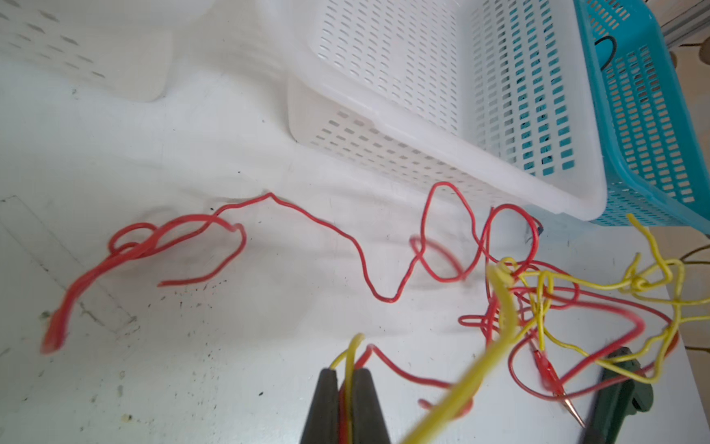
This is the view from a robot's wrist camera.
The range from the camera to point (545, 27) is twenty-eight centimetres.
In camera coordinates, point (52, 355) has a depth of thirteen centimetres.
Point (477, 252) appears at a camera distance of twenty-nine centimetres.
